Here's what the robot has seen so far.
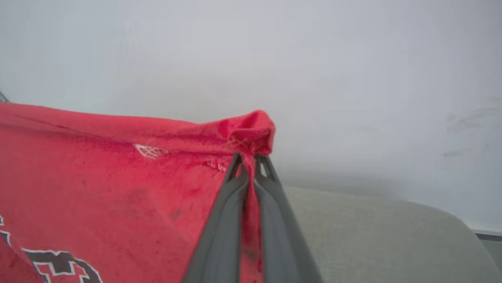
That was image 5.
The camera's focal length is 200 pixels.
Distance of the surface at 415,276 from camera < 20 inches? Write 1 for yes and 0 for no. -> 1
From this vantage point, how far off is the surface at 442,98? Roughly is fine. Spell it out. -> Fifteen inches
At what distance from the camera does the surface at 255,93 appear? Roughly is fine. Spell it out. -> Eighteen inches
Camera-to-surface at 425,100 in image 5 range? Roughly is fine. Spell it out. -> Fifteen inches
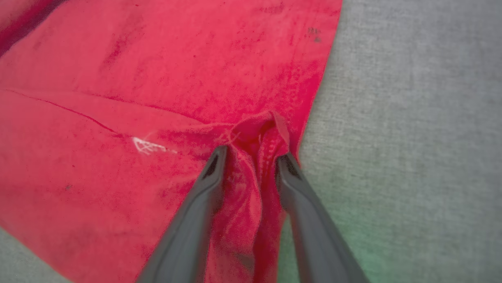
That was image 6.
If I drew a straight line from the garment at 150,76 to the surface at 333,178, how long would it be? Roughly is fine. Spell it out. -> Five inches
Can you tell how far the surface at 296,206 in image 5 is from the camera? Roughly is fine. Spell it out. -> Fifteen inches
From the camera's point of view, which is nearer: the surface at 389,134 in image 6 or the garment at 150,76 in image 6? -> The surface at 389,134 in image 6
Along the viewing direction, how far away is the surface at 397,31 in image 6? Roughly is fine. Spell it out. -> Four inches
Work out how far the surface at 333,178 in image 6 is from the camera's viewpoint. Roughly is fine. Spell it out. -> Four inches
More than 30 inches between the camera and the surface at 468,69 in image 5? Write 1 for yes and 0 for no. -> 0
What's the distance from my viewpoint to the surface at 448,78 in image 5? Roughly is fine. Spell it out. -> Fourteen inches
